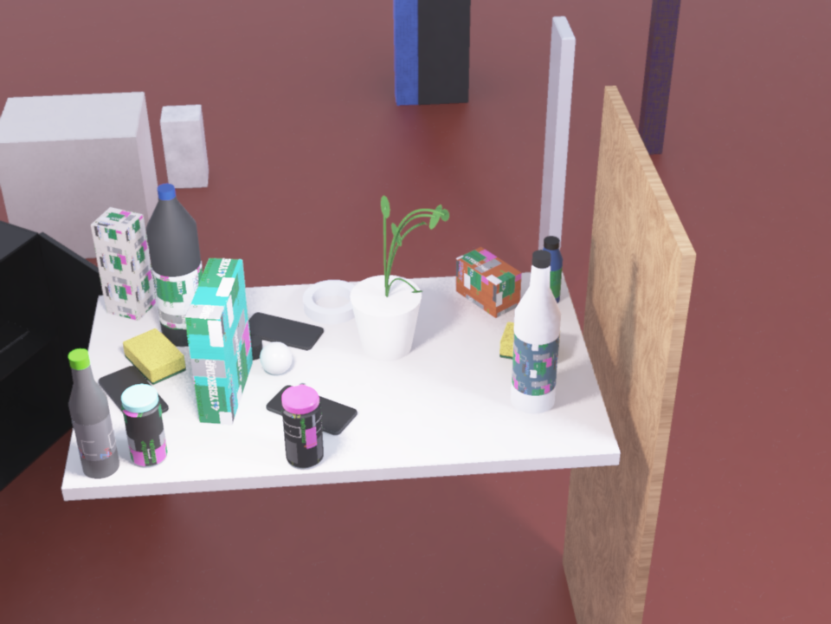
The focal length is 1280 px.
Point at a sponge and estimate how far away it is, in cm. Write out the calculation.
Position in the image: (154, 356)
Endpoints: (139, 370), (169, 341)
Span in pixels = sqrt((169 - 139)^2 + (370 - 341)^2) = 42 px
True span: about 7.6 cm
Depth = focal length * true span / span in pixels = 1280 * 7.6 / 42 = 231.6 cm
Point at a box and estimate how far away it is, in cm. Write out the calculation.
Position in the image: (488, 282)
Endpoints: (473, 303), (501, 260)
Span in pixels = sqrt((501 - 473)^2 + (303 - 260)^2) = 51 px
True span: about 9.8 cm
Depth = focal length * true span / span in pixels = 1280 * 9.8 / 51 = 246.0 cm
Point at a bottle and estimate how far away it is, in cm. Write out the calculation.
Position in the image: (173, 263)
Endpoints: (151, 268), (200, 261)
Span in pixels = sqrt((200 - 151)^2 + (268 - 261)^2) = 49 px
True span: about 8.6 cm
Depth = focal length * true span / span in pixels = 1280 * 8.6 / 49 = 224.7 cm
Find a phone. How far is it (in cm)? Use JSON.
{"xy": [285, 331], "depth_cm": 237.7}
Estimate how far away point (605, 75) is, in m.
5.180
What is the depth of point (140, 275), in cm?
238.9
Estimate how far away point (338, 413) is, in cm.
218.9
